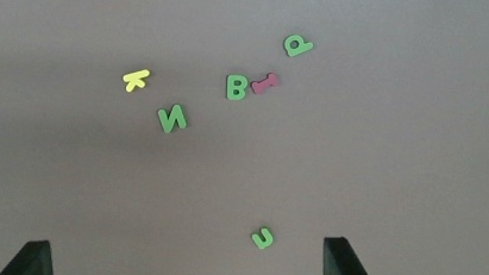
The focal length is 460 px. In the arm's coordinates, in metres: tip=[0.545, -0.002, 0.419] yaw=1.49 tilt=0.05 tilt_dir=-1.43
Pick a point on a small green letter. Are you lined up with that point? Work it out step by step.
Small green letter: pixel (236, 81)
Where the gripper would land: (222, 83)
Offset right in the picture: about 0.018 m
Offset up in the picture: about 0.002 m
Picture right, in the arm's axes = (cos(yaw), sin(yaw)) = (cos(1.49), sin(1.49)) = (0.081, 0.997)
Picture up, in the arm's axes = (-sin(yaw), cos(yaw)) = (-0.997, 0.081)
Move = offset right * picture right + offset up * picture up = 0.018 * (0.081, 0.997) + 0.002 * (-0.997, 0.081) = (-0.001, 0.018) m
Goal = tip + move = (0.545, -0.002) + (-0.001, 0.018) = (0.544, 0.016) m
Distance to move = sqrt((-0.001)^2 + 0.018^2) = 0.018 m
Lined up (within 0.02 m)? 0.018 < 0.02, so yes
